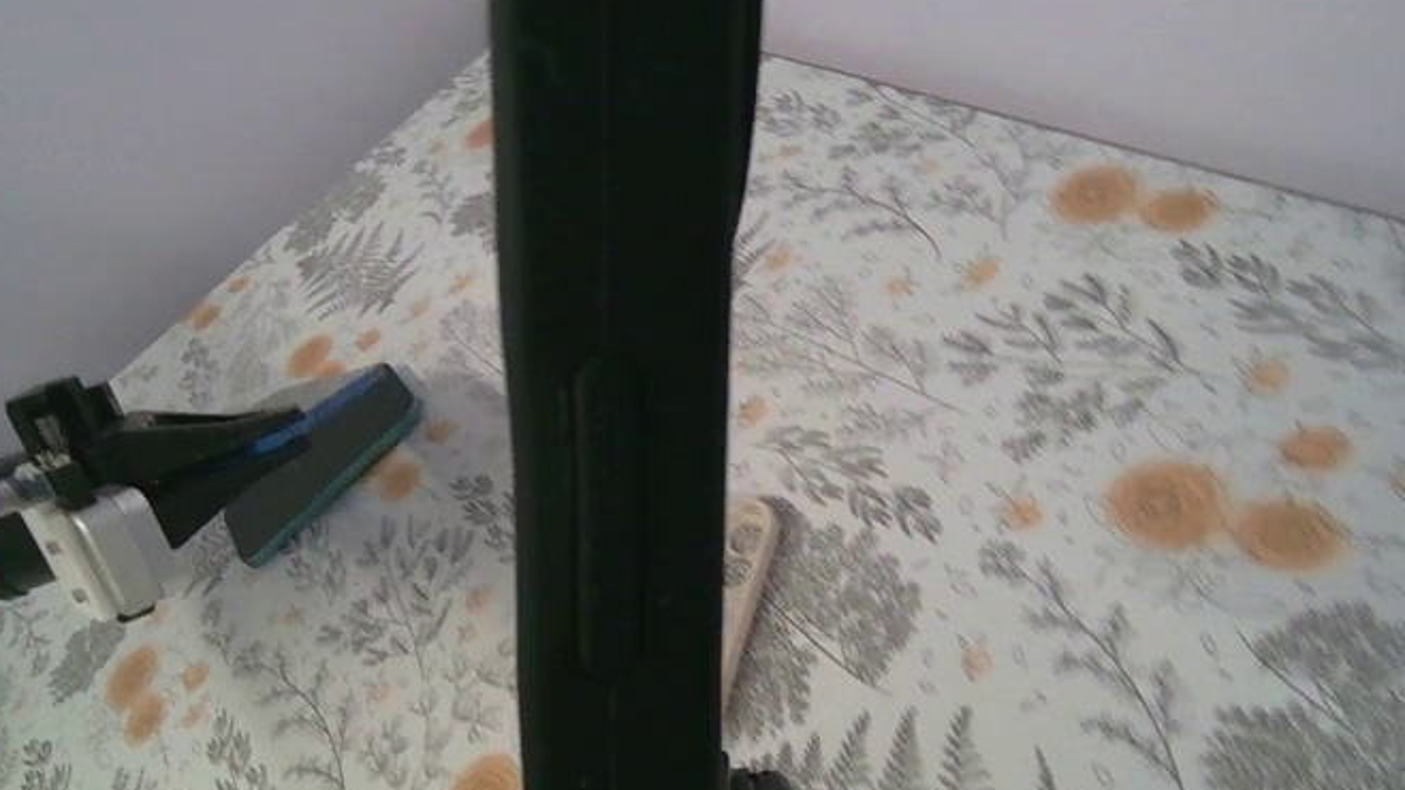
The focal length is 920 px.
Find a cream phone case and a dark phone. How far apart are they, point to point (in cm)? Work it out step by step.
Cream phone case: at (748, 513), depth ≈ 42.7 cm
Dark phone: at (372, 421), depth ≈ 57.9 cm
Difference across the image ≈ 23.2 cm
Depth difference = 57.9 − 42.7 = 15.2 cm
Straight-line distance = √(difference across the image² + depth difference²) = √(23.2² + 15.2²) = 27.7 cm
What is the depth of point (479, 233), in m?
0.666
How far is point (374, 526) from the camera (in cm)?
53.5
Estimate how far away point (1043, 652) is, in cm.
33.8
